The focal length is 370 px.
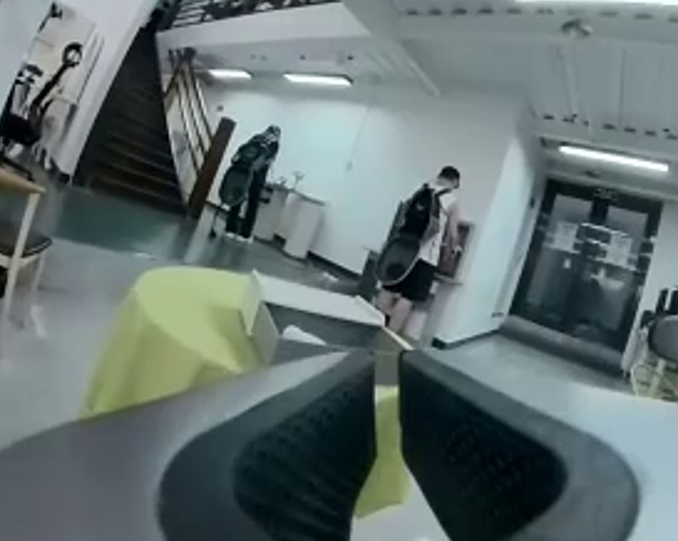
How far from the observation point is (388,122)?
13.884ft

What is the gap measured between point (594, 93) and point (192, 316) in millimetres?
3895

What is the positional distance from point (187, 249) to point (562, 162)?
17.002 ft

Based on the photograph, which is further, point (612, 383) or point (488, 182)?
point (612, 383)

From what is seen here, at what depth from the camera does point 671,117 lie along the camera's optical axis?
261.3 cm

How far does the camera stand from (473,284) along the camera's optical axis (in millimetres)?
3902

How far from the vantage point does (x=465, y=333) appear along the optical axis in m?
4.26

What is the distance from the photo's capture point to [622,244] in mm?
4775

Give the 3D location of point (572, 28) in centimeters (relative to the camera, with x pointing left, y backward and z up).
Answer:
(-141.5, -167.5, 140.5)

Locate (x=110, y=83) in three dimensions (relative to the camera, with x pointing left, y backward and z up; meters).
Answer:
(2.277, -3.076, 1.679)

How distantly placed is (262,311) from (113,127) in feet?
14.81

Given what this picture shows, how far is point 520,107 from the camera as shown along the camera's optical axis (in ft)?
11.17

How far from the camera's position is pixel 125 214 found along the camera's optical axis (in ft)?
9.94

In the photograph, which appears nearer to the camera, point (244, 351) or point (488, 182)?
point (244, 351)

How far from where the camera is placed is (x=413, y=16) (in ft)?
8.98

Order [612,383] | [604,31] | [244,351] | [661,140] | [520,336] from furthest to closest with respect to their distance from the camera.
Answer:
[520,336] → [612,383] → [661,140] → [604,31] → [244,351]

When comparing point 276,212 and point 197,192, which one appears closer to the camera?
point 197,192

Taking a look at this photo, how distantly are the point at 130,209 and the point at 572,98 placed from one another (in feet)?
14.65

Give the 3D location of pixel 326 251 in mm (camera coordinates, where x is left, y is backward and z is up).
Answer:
(152, -4594, 220)

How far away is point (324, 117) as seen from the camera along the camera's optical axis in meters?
4.79

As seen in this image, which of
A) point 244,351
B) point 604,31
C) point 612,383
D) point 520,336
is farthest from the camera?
point 520,336

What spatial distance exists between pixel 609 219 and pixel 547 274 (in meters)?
1.30

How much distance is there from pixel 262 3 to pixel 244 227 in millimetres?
3401
